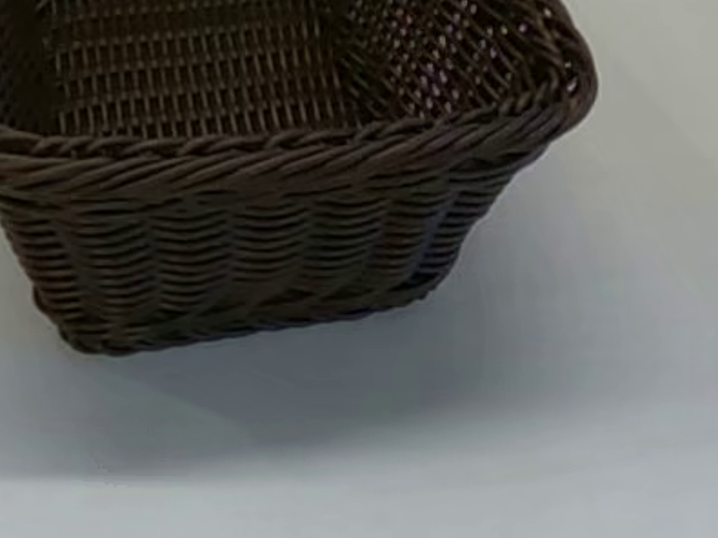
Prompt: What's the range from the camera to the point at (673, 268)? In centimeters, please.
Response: 43.4 centimeters

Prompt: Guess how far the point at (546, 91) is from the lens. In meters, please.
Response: 0.343 meters

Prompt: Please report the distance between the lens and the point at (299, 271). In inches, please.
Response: 14.6 inches

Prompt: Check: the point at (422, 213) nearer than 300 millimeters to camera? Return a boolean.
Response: false

